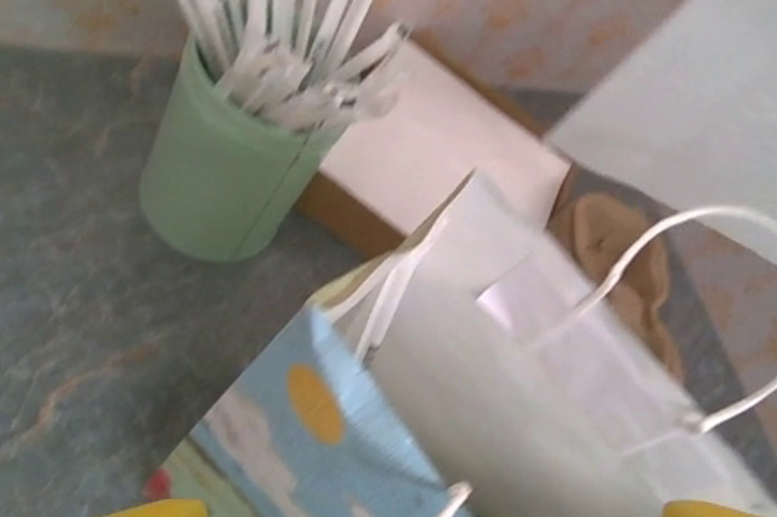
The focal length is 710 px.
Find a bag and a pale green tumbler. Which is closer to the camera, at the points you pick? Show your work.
Bag: at (318, 483), depth ≈ 26.4 cm
Pale green tumbler: at (226, 175), depth ≈ 43.2 cm
Comparison: 26.4 < 43.2
Closer to the camera: bag
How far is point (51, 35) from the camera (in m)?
0.53
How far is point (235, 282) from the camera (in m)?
0.52
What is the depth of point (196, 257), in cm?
51.0
